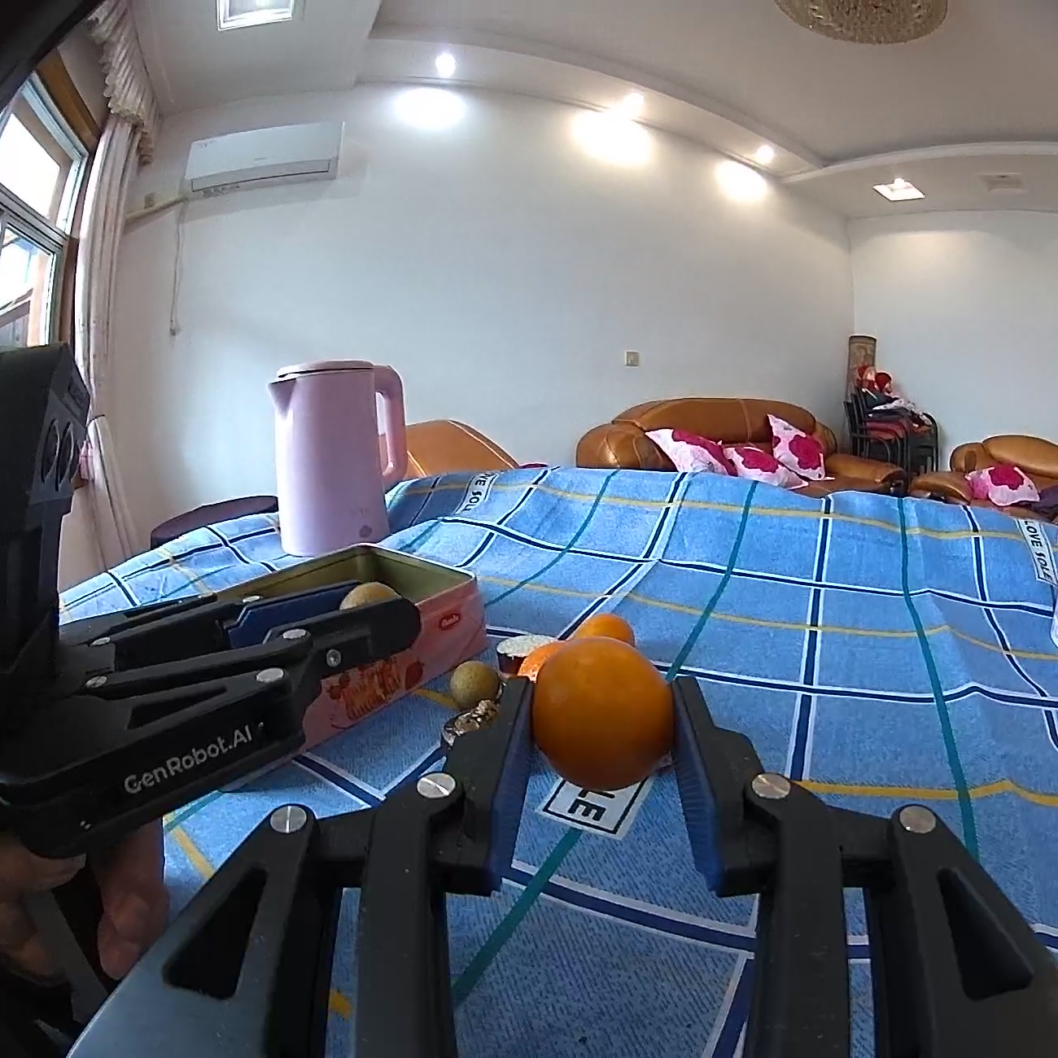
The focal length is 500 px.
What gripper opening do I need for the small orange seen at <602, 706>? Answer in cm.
3.1 centimeters
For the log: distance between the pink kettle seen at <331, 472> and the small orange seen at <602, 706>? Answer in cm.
49.4 centimeters
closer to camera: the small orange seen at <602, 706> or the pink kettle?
the small orange
